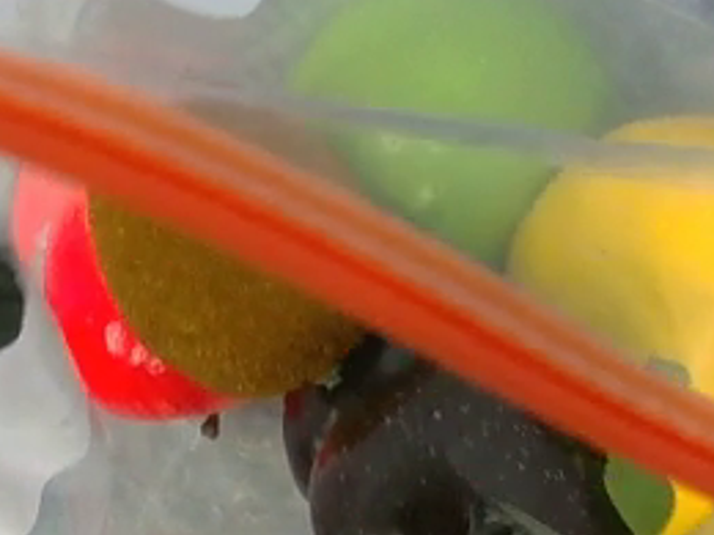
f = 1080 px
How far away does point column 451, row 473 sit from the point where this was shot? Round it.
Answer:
8 inches
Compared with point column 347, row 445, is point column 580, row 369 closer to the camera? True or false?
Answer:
true
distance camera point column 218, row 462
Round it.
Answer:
13 inches
